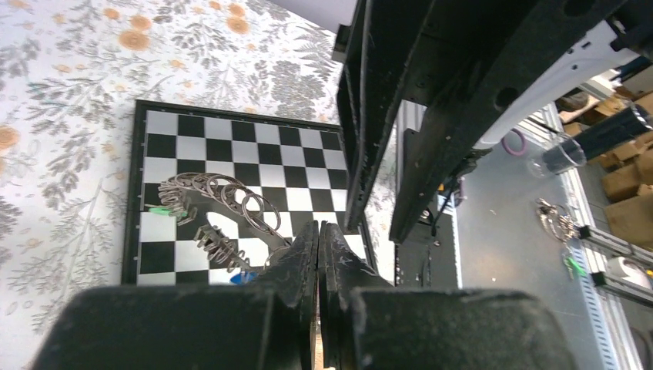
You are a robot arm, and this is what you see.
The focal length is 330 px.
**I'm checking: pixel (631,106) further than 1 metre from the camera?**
No.

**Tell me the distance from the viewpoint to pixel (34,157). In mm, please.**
About 371 millimetres.

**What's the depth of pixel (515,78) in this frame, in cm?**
About 11.3 centimetres.

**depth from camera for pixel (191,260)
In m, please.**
About 0.374 metres.

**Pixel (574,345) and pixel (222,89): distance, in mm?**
About 769 millimetres.

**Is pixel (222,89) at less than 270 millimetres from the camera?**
No.

